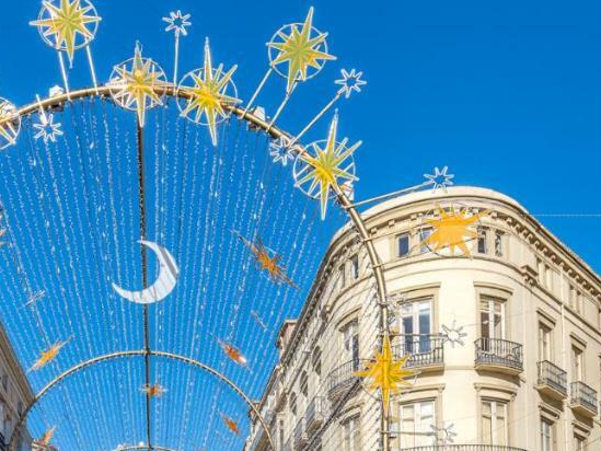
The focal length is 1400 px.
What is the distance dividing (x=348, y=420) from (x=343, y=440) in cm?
139

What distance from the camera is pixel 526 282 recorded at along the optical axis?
48.2m

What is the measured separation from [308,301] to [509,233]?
8996mm

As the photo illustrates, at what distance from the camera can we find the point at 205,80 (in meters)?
21.1

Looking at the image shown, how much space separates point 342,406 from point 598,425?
1172 cm

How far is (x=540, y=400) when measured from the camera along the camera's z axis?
4825cm

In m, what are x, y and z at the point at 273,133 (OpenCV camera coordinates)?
(-0.43, -1.43, 21.80)

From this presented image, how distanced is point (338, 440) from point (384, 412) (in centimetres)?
2987

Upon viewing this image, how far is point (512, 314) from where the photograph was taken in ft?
155

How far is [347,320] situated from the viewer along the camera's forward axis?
159 ft

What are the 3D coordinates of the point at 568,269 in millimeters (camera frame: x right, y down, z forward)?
(9778, 1658, 52713)

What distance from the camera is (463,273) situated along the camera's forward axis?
46249 mm

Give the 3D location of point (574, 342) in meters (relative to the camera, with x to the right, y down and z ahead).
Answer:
(9.92, 4.28, 52.25)

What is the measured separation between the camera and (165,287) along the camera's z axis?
2455 cm

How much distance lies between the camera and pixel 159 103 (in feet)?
70.7

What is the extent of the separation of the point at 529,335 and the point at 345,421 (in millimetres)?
7093

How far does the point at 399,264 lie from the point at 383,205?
2.18m

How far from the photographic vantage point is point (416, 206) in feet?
153
